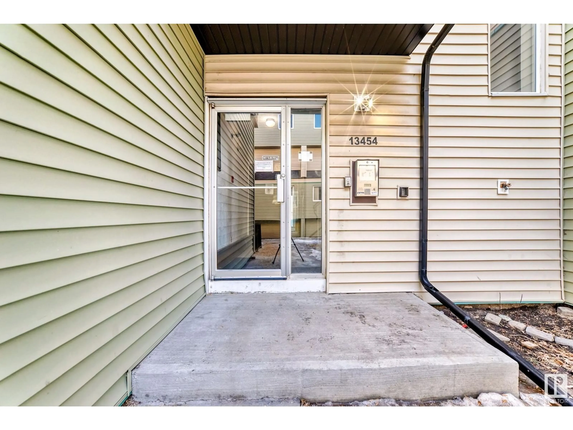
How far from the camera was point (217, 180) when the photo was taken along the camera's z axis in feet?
8.00

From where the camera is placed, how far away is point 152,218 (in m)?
1.47

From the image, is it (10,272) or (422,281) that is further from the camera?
(422,281)

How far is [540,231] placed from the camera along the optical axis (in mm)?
2367

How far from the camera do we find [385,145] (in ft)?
7.63

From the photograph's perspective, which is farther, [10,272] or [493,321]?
[493,321]

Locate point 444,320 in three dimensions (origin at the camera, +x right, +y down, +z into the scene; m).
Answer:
(1.35, 0.91, 1.72)

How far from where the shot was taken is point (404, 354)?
4.38 feet

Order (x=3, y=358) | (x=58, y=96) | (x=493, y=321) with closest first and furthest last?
(x=3, y=358) < (x=58, y=96) < (x=493, y=321)

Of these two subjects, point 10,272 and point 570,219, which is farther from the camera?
point 570,219

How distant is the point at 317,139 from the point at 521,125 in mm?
2380

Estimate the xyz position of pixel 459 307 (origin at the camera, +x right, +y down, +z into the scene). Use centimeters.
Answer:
(184, 99, 212)

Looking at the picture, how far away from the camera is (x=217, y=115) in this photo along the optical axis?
7.97ft

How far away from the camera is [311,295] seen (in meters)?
2.28

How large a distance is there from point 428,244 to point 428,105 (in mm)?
1611

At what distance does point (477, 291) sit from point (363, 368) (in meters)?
2.11

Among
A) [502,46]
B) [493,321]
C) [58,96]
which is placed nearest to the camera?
[58,96]

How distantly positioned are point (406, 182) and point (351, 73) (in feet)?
4.64

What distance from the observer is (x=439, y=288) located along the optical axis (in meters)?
2.36

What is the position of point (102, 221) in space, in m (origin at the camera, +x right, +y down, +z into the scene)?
(-1.00, 0.04, 1.08)

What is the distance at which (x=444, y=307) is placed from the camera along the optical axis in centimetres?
230

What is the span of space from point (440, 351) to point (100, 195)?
2.32 meters

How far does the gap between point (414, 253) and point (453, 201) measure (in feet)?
2.50
